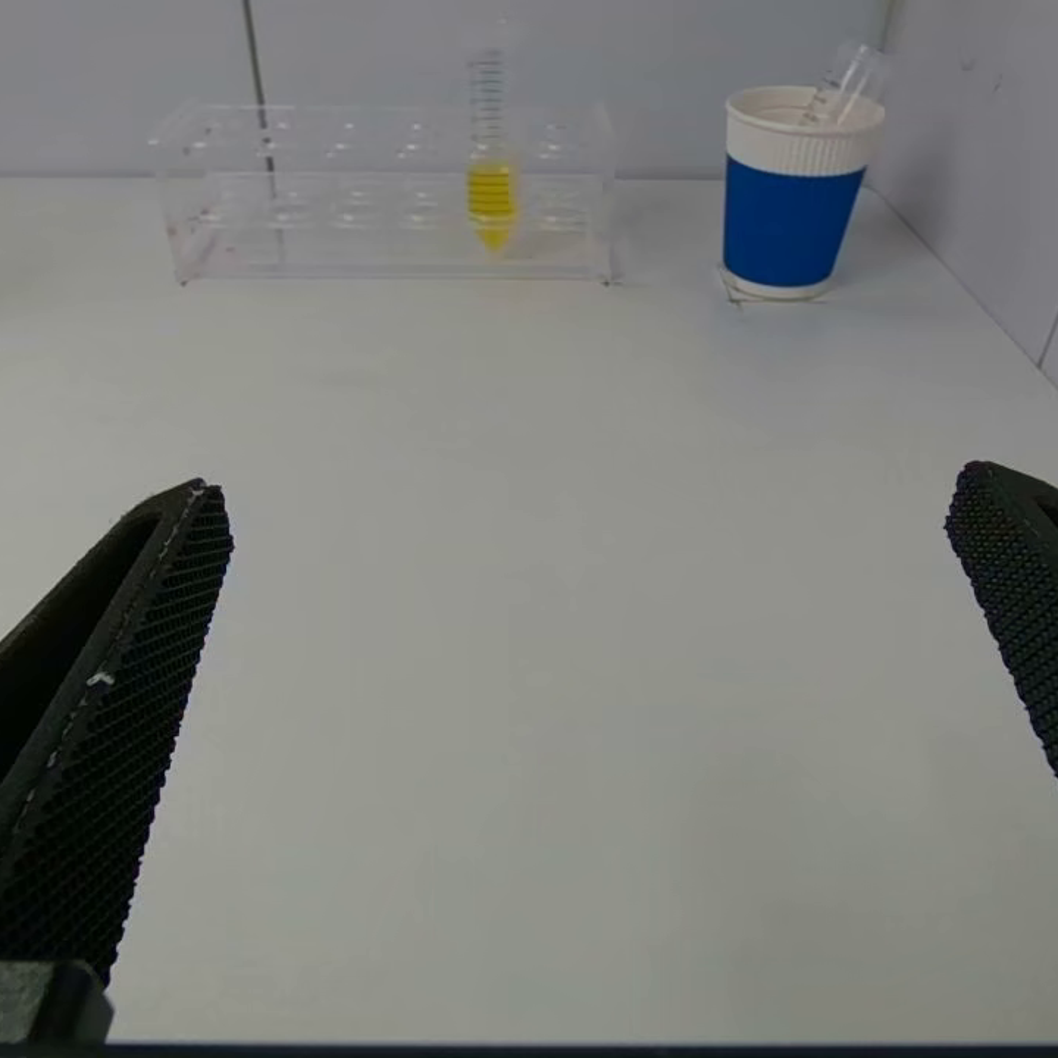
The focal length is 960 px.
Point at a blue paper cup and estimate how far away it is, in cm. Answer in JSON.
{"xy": [798, 163], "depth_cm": 45.4}
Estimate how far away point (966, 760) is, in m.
0.270
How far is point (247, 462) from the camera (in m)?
0.383
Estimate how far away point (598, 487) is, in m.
0.372
